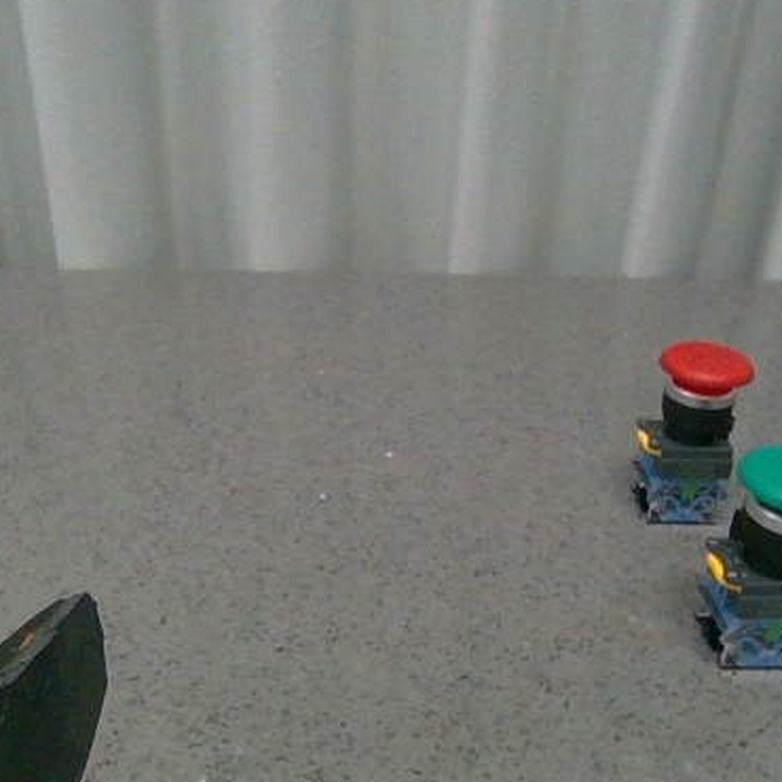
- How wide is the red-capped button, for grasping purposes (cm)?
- 3.7 cm
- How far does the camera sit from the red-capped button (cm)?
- 35.0 cm
